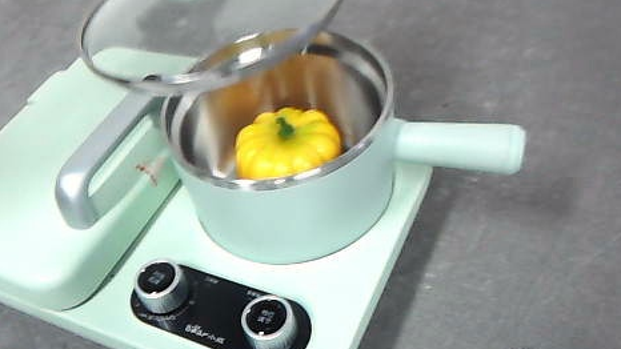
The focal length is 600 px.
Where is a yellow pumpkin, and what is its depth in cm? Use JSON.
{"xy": [284, 143], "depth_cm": 42.4}
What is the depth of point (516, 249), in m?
0.459
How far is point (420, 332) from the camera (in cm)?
43.0
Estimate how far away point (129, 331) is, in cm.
40.6
